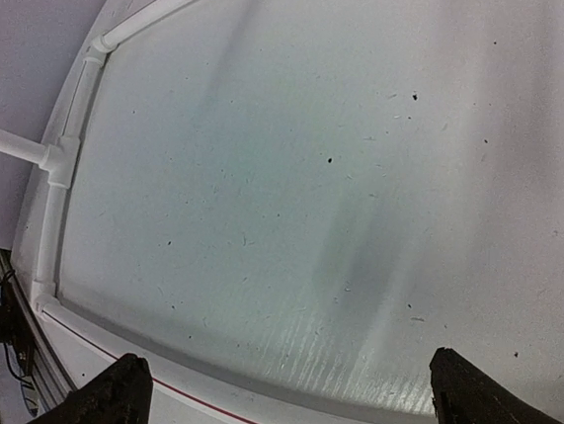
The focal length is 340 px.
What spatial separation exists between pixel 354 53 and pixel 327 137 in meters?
0.064

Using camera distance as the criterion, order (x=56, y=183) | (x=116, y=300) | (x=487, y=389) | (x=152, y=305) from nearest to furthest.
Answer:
1. (x=487, y=389)
2. (x=152, y=305)
3. (x=116, y=300)
4. (x=56, y=183)

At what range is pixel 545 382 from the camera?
11.9 cm

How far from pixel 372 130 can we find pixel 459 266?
9.4 centimetres

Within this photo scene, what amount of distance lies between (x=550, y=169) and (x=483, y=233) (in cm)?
5.2

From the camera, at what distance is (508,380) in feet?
0.429

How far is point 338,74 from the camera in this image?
0.709 feet

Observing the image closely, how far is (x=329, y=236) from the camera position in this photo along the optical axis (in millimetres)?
199

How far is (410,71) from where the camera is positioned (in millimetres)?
189

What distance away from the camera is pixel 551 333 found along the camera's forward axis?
4.88 inches

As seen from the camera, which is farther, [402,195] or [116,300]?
[116,300]

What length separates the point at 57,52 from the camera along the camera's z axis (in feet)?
1.674

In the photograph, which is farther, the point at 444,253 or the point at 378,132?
the point at 378,132

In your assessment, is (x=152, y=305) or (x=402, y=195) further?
(x=152, y=305)

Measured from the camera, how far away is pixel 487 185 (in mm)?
156

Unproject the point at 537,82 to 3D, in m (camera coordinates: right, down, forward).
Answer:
(0.146, -0.073, 0.146)

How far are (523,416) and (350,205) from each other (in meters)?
0.151

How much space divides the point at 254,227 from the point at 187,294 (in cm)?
7.8

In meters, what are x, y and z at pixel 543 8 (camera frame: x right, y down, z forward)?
(0.168, -0.130, 0.145)

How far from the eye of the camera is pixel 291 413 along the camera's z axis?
0.611 feet

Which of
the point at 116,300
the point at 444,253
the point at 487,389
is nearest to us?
the point at 487,389

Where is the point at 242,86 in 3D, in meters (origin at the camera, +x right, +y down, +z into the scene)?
(-0.032, -0.101, 0.261)

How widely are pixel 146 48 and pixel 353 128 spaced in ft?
1.010
